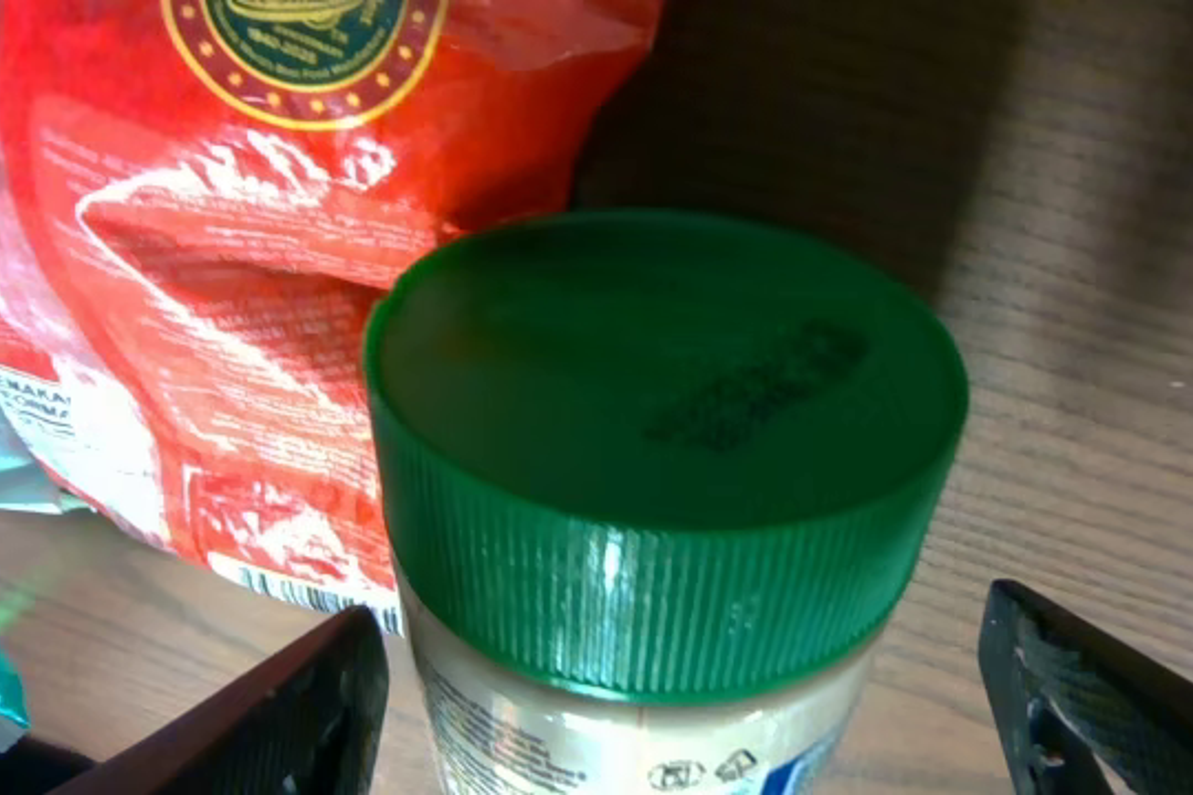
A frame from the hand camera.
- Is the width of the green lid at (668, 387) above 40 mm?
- Yep
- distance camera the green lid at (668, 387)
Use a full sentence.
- The distance from the camera to the green lid at (668, 387) is 71 mm.
